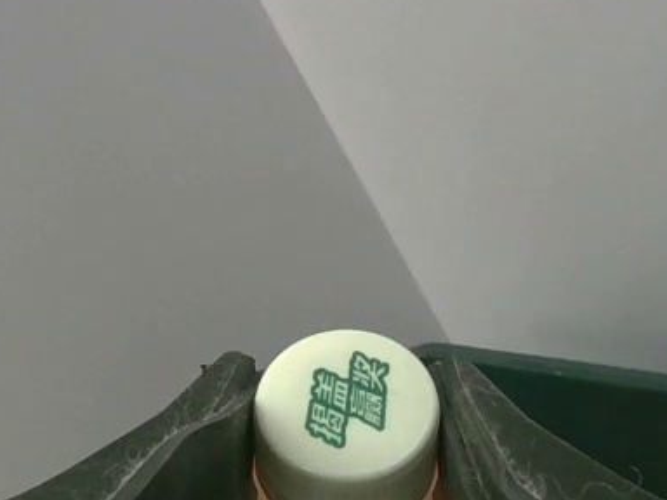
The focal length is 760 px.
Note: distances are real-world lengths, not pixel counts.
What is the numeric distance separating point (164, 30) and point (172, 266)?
0.143 metres

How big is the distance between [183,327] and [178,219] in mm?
68

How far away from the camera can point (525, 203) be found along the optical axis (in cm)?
42.5

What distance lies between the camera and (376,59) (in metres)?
0.449

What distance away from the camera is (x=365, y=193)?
1.795 ft

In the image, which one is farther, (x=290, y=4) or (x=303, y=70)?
(x=303, y=70)

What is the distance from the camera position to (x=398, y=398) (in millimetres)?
113

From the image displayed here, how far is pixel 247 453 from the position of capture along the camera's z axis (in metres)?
0.117

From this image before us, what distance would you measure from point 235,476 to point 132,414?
37.7 centimetres

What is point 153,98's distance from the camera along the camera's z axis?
460mm

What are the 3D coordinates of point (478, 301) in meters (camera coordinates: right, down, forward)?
(0.102, 0.036, 0.527)

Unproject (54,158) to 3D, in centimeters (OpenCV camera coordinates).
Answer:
(-15.7, -5.1, 43.2)

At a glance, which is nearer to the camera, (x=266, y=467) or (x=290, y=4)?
(x=266, y=467)

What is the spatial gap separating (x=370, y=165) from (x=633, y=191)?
0.675 feet

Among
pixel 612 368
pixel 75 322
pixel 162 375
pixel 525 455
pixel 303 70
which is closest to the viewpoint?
pixel 525 455

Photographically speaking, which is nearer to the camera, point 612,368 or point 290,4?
point 612,368

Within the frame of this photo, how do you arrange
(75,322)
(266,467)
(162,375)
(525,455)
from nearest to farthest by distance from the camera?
(525,455) → (266,467) → (75,322) → (162,375)

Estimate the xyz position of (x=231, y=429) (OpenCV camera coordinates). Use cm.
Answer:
(-1.4, 2.5, 10.6)

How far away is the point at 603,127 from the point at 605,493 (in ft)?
0.980

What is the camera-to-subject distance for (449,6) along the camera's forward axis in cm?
38.0

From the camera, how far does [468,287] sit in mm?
527

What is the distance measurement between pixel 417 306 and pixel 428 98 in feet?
0.649

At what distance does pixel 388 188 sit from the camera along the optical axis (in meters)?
0.524
